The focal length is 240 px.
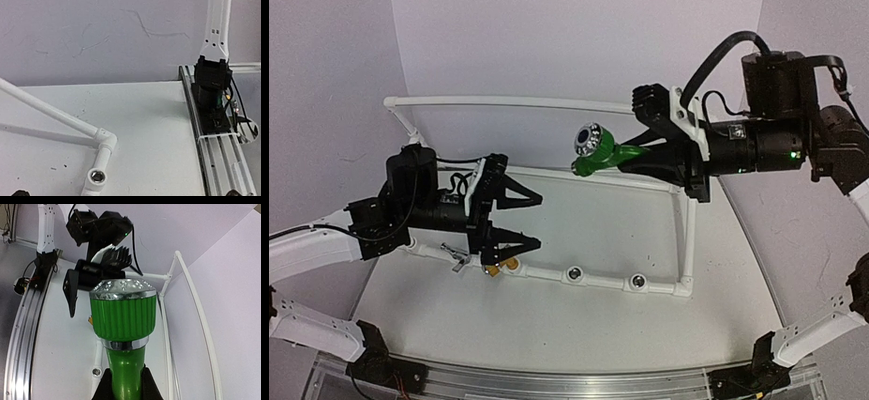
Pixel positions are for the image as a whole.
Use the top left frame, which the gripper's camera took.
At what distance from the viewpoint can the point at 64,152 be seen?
1.813 ft

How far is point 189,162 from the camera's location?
0.504 meters

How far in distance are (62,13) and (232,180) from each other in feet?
2.065

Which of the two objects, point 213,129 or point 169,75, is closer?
point 213,129

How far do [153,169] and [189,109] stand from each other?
225mm

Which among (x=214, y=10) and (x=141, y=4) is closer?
(x=214, y=10)

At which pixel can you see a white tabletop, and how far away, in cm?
[142,148], 54.7 cm

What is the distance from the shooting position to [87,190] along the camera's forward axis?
17.00 inches

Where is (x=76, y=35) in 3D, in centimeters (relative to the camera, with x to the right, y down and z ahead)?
(-16.5, -18.9, 72.0)

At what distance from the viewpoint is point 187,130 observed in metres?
0.585

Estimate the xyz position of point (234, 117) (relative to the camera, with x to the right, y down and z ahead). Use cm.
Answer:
(25.7, 5.1, 56.8)

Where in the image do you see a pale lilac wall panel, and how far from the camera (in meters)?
(84, 7), 0.667 meters

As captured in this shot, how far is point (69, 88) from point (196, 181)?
0.486 m

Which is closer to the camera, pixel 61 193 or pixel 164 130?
pixel 61 193

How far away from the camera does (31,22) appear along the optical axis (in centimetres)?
69.5

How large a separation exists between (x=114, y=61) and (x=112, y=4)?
184 millimetres

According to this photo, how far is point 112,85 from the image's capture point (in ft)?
2.505

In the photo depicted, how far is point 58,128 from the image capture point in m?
0.620

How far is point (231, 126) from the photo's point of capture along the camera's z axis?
557mm
